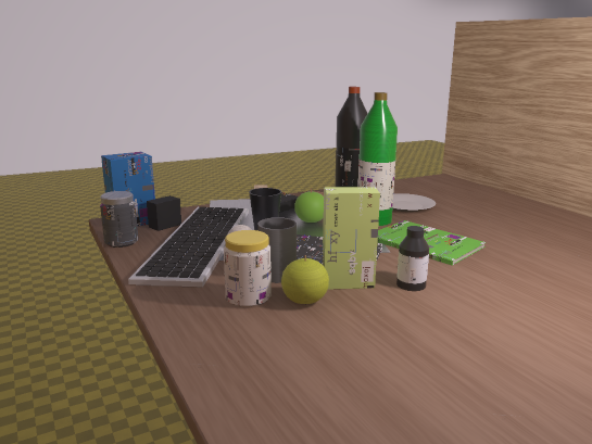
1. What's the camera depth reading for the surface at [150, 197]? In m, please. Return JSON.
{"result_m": 1.24}
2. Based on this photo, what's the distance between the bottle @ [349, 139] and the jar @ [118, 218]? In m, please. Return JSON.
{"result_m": 0.61}
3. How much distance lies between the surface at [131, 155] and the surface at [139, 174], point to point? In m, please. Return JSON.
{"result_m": 0.05}
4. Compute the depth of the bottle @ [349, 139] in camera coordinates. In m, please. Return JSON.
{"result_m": 1.37}
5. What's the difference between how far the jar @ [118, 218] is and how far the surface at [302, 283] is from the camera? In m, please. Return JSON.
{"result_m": 0.26}
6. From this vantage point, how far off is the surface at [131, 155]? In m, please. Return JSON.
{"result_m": 1.22}
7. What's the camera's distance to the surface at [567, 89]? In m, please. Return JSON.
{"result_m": 1.33}
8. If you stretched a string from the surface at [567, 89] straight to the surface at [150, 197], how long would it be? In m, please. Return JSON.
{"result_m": 1.10}
